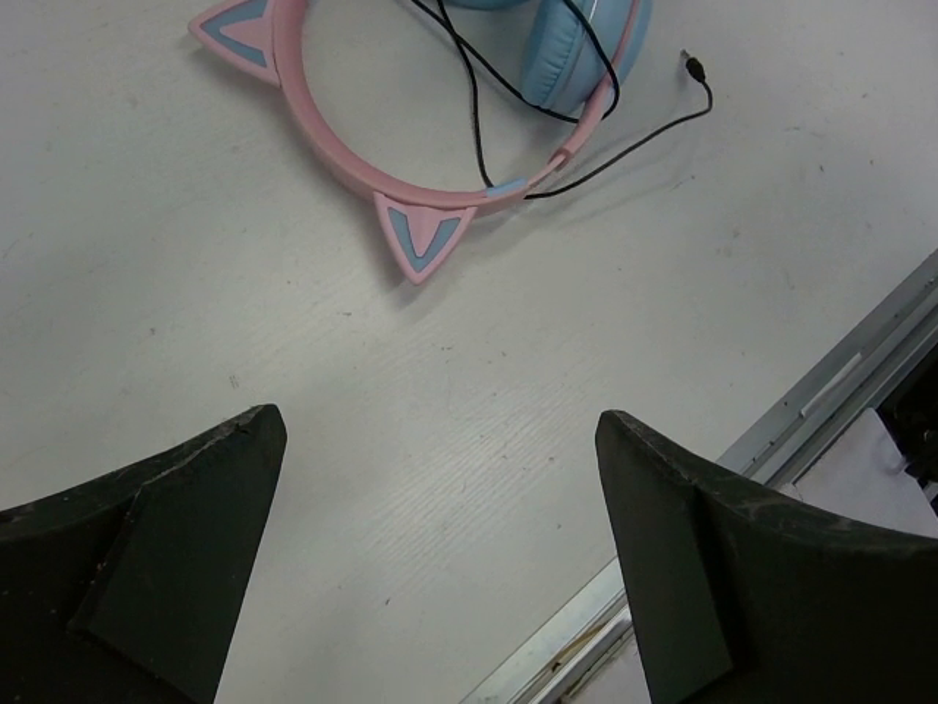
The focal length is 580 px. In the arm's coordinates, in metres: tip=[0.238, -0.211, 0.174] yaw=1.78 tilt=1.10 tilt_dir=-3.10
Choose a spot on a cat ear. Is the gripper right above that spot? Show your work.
Cat ear: pixel (421, 233)
Spot straight below the gripper: (356, 443)
Offset right in the picture ~ 0.025 m
Offset up in the picture ~ 0.105 m
Picture right, in the arm's axes = (cos(yaw), sin(yaw)) = (cos(1.78), sin(1.78)) = (-0.208, 0.978)
Picture up, in the arm's axes = (-sin(yaw), cos(yaw)) = (-0.978, -0.208)
Move = offset right * picture right + offset up * picture up = 0.025 * (-0.208, 0.978) + 0.105 * (-0.978, -0.208) = (-0.108, 0.003) m
New position = tip + move = (0.238, -0.211) + (-0.108, 0.003) = (0.130, -0.208) m
Length of the move = sqrt((-0.108)**2 + 0.003**2) = 0.108 m
Lined up (within 0.02 m)? 0.108 >= 0.02, so no
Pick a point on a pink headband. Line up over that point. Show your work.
Pink headband: pixel (255, 35)
Spot straight below the gripper: (356, 443)
Offset right in the picture ~ -0.061 m
Offset up in the picture ~ 0.199 m
Picture right, in the arm's axes = (cos(yaw), sin(yaw)) = (cos(1.78), sin(1.78)) = (-0.208, 0.978)
Picture up, in the arm's axes = (-sin(yaw), cos(yaw)) = (-0.978, -0.208)
Move = offset right * picture right + offset up * picture up = -0.061 * (-0.208, 0.978) + 0.199 * (-0.978, -0.208) = (-0.182, -0.101) m
New position = tip + move = (0.238, -0.211) + (-0.182, -0.101) = (0.056, -0.312) m
Length of the move = sqrt((-0.182)**2 + (-0.101)**2) = 0.208 m
Lined up before moving (within 0.02 m)? 0.208 >= 0.02, so no
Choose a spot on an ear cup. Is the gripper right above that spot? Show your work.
Ear cup: pixel (562, 72)
Spot straight below the gripper: (356, 443)
Offset right in the picture ~ 0.094 m
Offset up in the picture ~ 0.194 m
Picture right, in the arm's axes = (cos(yaw), sin(yaw)) = (cos(1.78), sin(1.78)) = (-0.208, 0.978)
Picture up, in the arm's axes = (-sin(yaw), cos(yaw)) = (-0.978, -0.208)
Move = offset right * picture right + offset up * picture up = 0.094 * (-0.208, 0.978) + 0.194 * (-0.978, -0.208) = (-0.209, 0.052) m
New position = tip + move = (0.238, -0.211) + (-0.209, 0.052) = (0.029, -0.159) m
Length of the move = sqrt((-0.209)**2 + 0.052**2) = 0.215 m
Lined up (within 0.02 m)? 0.215 >= 0.02, so no
